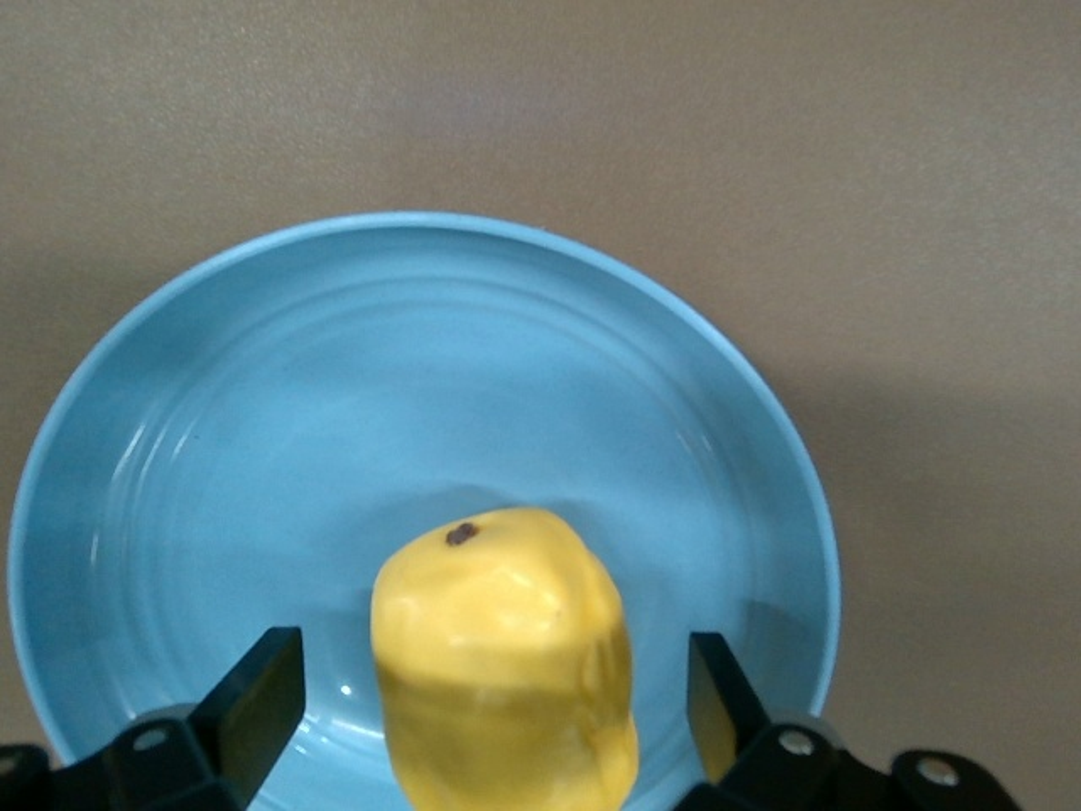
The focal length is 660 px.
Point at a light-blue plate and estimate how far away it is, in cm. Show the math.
Pixel: (350, 384)
Edges: (16, 511), (826, 511)
Size in pixels = 826 - 16 = 810 px
Actual size ≈ 18.6 cm
Distance = focal length * actual size / size in pixels = 660 * 18.6 / 810 = 15.2 cm
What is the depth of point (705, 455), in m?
0.162
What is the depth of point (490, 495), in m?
0.171
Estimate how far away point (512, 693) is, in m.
0.134
